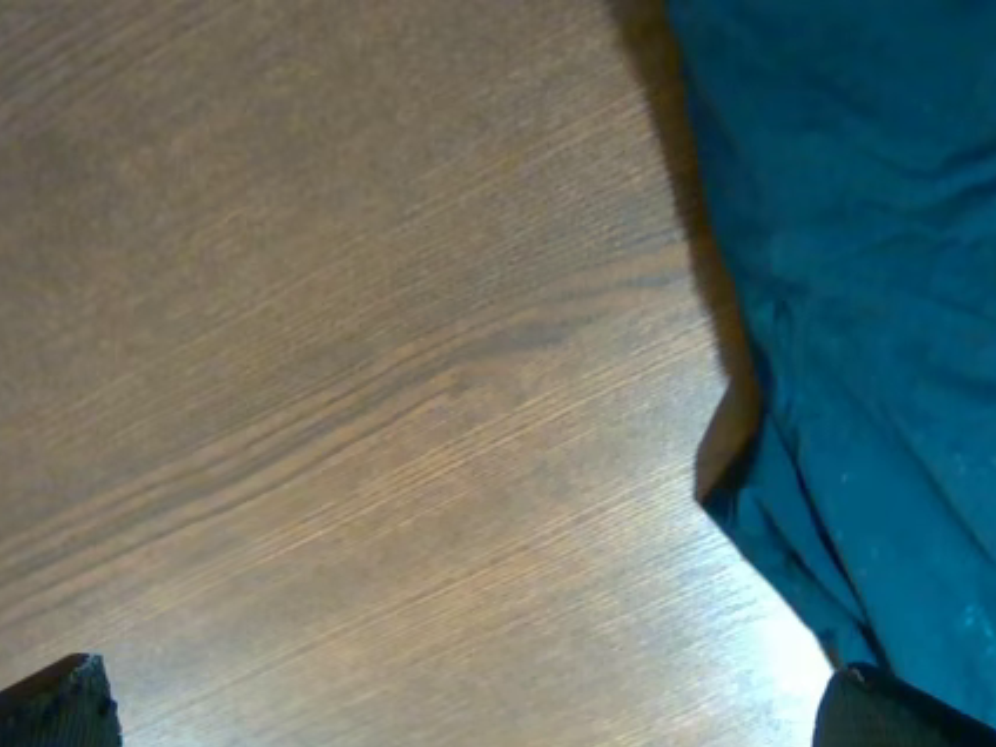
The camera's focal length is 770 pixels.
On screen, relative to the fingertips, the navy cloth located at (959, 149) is higher.
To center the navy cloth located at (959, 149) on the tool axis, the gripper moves 17.1 centimeters right and 4.8 centimeters up.
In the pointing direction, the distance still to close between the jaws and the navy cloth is 20.9 centimeters.
